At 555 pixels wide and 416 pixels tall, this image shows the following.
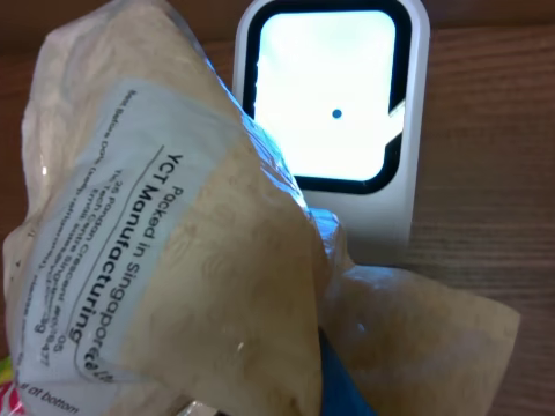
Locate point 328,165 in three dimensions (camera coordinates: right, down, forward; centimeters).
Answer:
(2.3, -1.9, 16.6)

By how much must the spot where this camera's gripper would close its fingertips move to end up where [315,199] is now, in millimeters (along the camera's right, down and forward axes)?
(13, -38, 74)

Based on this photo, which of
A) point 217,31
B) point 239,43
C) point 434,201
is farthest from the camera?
point 217,31

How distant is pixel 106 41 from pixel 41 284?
0.06m

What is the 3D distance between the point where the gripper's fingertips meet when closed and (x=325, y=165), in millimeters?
91

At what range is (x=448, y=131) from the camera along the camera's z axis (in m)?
0.22

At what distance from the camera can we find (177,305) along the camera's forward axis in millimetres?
68

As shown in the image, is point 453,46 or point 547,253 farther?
point 453,46

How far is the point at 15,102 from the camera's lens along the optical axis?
0.34 meters

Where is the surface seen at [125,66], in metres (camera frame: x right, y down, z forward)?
(-0.035, -0.032, 0.087)

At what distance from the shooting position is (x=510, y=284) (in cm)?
19.2

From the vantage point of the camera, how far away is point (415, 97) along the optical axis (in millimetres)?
154

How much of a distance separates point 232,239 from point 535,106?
224mm

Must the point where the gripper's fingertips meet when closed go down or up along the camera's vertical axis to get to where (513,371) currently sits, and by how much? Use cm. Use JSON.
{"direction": "down", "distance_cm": 4.8}

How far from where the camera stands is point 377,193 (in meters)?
0.16

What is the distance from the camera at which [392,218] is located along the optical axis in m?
0.16

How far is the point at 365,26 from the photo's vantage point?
0.521 feet

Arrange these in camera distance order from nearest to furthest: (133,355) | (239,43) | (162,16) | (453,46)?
(133,355) < (162,16) < (239,43) < (453,46)

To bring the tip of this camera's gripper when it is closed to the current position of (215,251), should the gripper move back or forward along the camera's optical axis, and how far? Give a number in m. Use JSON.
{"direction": "back", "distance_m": 0.023}

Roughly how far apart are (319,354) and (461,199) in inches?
6.74

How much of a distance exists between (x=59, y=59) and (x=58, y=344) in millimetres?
75

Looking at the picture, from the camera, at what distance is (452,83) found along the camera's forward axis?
231mm

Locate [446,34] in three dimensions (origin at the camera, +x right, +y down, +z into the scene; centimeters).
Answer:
(11.3, -11.5, 24.1)

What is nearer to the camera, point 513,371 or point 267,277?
point 267,277

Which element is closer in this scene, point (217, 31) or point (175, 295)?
point (175, 295)

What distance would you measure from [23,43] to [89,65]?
0.32 meters
